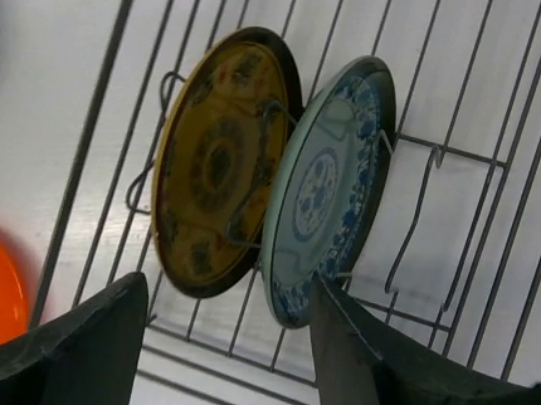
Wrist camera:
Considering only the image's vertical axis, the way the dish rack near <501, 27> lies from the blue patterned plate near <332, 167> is up.
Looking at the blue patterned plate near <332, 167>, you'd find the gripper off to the left in this shot.
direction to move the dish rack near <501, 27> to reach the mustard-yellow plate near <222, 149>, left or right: left
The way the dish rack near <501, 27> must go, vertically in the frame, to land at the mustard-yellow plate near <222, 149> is down.
